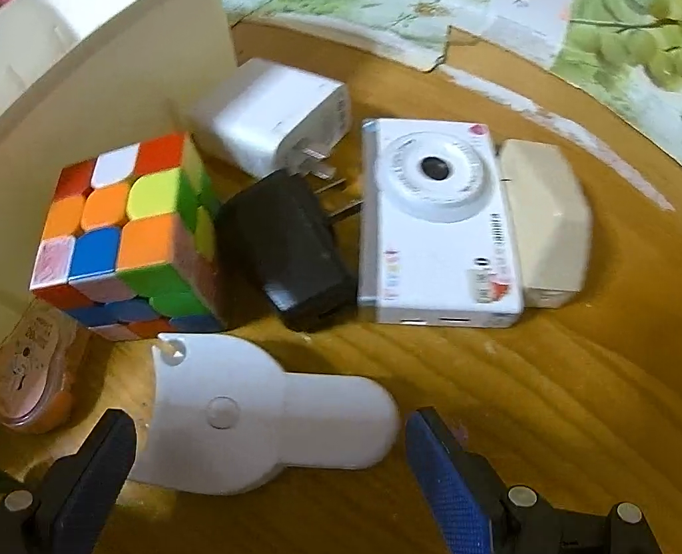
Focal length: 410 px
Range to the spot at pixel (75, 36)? about 26.3 centimetres
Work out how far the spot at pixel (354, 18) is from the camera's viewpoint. about 24.7 centimetres
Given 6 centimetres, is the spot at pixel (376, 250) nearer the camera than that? no
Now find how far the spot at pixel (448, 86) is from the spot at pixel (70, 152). about 19.4 centimetres
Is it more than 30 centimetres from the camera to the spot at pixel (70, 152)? no
